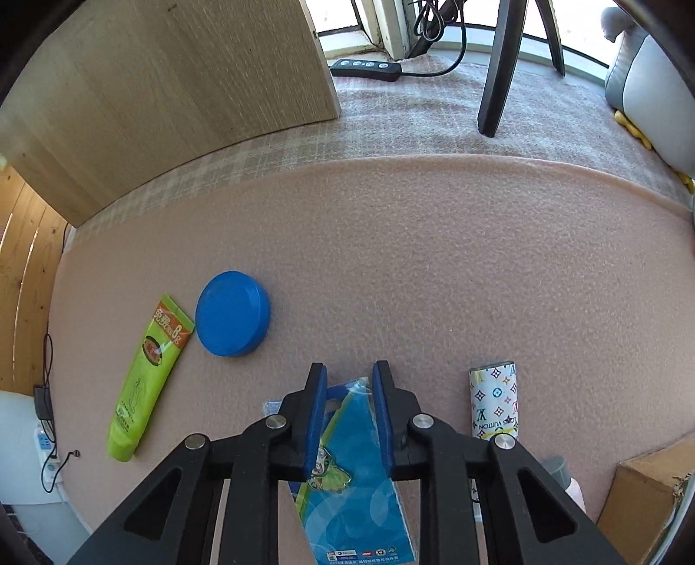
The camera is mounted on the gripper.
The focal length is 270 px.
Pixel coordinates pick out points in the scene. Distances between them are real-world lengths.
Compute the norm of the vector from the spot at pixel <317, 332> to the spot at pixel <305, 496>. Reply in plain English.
Roughly 83 millimetres.
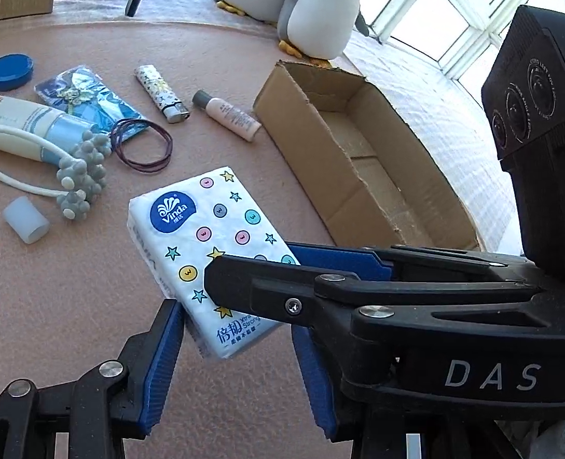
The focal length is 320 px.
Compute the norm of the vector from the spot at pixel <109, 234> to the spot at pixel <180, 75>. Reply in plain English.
Roughly 209 millimetres.
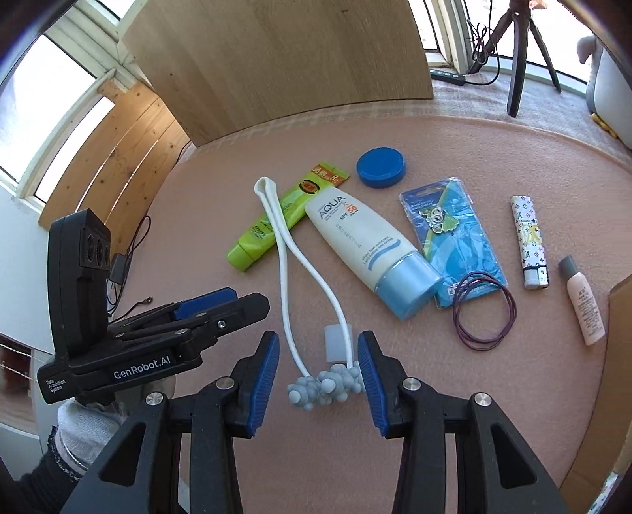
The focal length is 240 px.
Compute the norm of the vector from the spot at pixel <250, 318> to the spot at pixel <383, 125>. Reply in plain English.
Roughly 271 millimetres.
